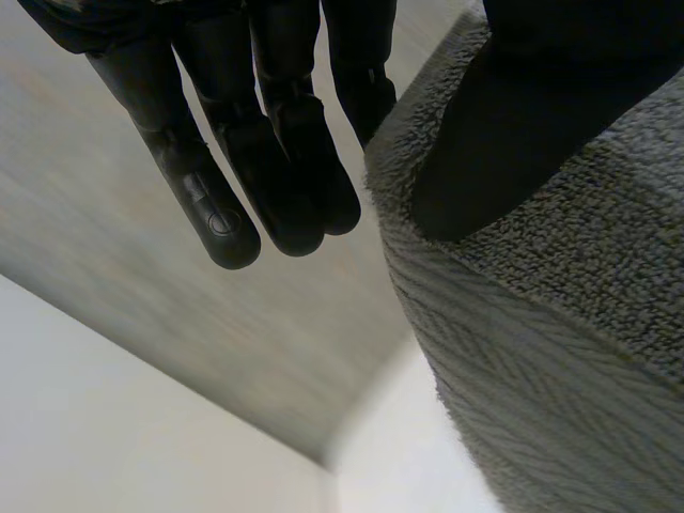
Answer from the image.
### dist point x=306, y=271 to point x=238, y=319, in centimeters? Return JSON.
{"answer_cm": 11.3}

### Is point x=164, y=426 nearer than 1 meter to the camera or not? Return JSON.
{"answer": true}

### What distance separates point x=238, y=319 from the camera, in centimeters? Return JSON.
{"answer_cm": 57.7}

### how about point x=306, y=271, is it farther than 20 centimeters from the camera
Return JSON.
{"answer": true}

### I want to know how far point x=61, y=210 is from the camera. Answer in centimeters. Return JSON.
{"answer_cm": 53.0}

